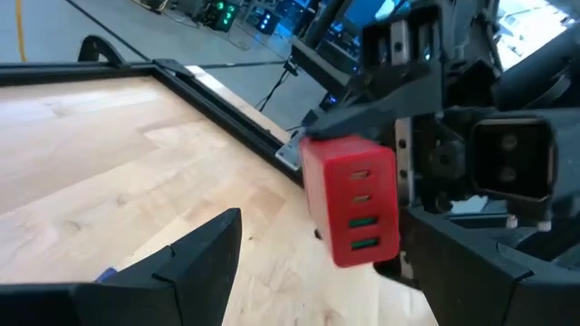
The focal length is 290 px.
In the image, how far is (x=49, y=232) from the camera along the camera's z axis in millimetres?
249

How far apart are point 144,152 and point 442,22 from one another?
36.4 centimetres

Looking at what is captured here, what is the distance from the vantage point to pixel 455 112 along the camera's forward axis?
180mm

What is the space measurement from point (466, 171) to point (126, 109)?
449 mm

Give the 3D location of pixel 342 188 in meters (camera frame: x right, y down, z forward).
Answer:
(0.019, 0.008, 0.110)

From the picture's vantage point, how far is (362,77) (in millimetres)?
186

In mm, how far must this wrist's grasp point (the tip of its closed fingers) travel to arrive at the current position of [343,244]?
16

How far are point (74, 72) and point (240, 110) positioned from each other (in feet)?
1.00

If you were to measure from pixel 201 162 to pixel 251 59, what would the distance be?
4.27 m

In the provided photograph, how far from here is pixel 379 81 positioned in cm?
17.7

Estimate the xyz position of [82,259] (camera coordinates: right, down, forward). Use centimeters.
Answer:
(-17.8, 7.9, 24.7)

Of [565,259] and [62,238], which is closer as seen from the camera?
[62,238]

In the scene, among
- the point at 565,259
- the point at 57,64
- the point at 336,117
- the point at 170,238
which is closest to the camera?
the point at 336,117

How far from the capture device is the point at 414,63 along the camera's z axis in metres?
0.16

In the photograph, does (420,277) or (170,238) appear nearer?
(420,277)

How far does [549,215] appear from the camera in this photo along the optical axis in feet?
0.48

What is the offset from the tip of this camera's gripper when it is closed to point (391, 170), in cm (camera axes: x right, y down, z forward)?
(2.7, -1.7, 0.1)

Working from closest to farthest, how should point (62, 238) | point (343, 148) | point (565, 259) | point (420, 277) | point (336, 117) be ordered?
1. point (420, 277)
2. point (343, 148)
3. point (336, 117)
4. point (62, 238)
5. point (565, 259)

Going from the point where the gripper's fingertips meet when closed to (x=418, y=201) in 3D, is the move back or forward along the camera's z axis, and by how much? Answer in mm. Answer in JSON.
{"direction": "forward", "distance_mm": 77}

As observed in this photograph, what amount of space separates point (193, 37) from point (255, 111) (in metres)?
3.67

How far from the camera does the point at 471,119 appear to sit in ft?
0.57

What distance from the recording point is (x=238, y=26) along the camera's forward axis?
5.25 m

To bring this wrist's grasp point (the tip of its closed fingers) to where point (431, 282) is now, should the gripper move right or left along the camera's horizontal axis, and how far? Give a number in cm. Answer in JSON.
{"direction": "right", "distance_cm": 3.1}

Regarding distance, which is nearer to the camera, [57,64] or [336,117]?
[336,117]

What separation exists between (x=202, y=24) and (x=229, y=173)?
4716 mm

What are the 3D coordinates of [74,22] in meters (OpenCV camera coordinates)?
(-1.855, -1.228, 2.474)

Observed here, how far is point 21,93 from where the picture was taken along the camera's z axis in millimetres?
348
